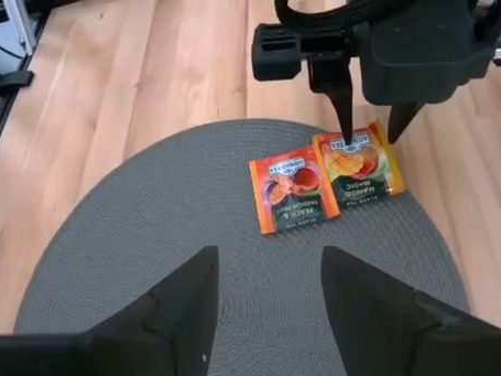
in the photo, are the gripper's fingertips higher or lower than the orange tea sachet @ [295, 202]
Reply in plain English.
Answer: In the photo, the gripper's fingertips appear lower than the orange tea sachet @ [295, 202].
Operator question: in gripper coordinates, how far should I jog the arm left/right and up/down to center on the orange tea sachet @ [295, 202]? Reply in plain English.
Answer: In the gripper's frame, pointing the fingers straight at the orange tea sachet @ [295, 202] calls for a shift of 3.6 centimetres to the right and 5.2 centimetres down.
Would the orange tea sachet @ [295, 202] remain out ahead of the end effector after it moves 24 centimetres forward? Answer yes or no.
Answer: no
